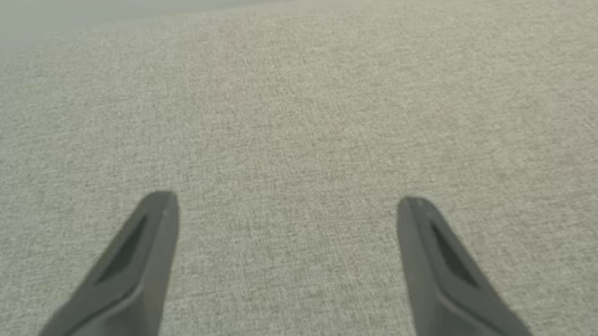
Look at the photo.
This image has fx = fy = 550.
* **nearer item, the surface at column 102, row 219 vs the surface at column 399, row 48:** the surface at column 102, row 219
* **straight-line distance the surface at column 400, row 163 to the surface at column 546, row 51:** 0.137 metres
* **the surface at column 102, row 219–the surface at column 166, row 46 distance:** 0.167 metres
